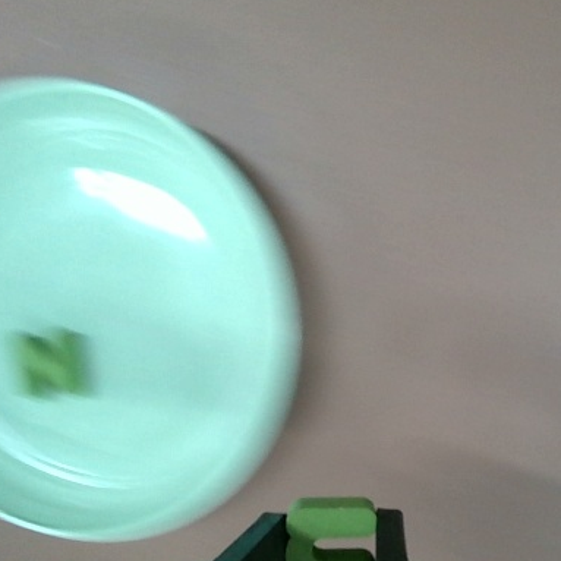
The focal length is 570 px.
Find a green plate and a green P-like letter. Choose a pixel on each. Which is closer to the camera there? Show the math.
Green plate: at (94, 327), depth ~ 26.4 cm
Green P-like letter: at (315, 517), depth ~ 15.0 cm
Depths: 15.0 < 26.4
Closer: green P-like letter
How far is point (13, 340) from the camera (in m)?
0.269
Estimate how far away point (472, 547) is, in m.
0.267
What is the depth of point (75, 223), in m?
0.257
